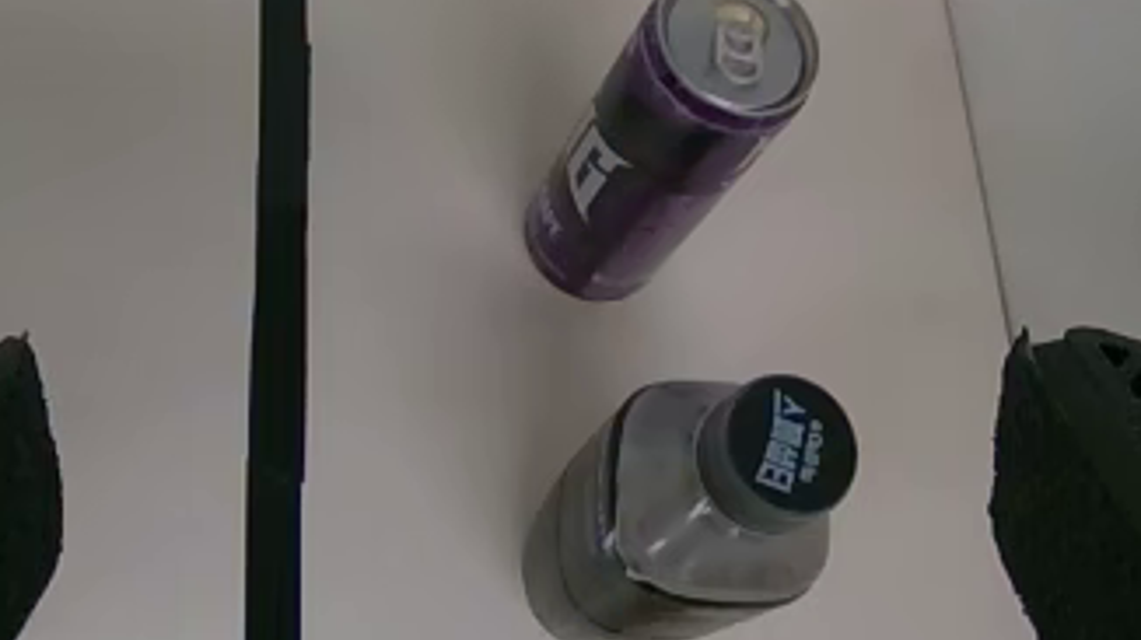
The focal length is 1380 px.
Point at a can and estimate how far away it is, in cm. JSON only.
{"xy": [666, 134], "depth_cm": 43.2}
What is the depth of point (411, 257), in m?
0.527
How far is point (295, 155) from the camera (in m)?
0.528
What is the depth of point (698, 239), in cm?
57.1
